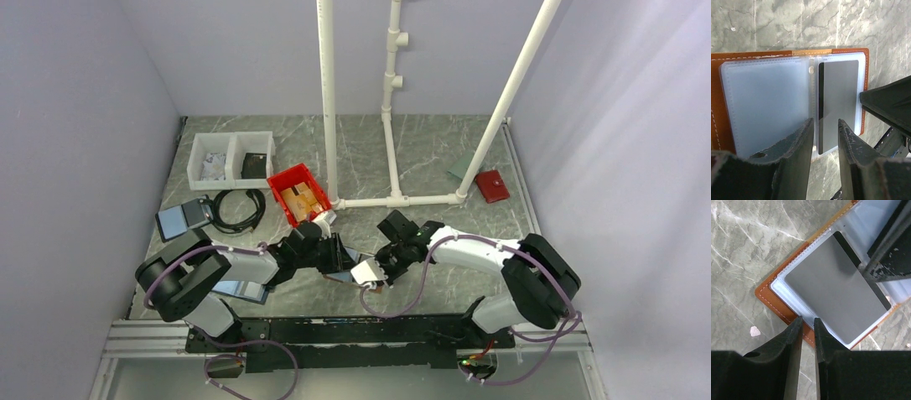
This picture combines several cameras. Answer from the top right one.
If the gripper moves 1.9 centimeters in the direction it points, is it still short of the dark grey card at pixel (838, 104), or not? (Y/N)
Y.
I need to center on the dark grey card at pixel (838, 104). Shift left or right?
Right.
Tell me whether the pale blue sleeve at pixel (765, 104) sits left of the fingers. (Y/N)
Y.
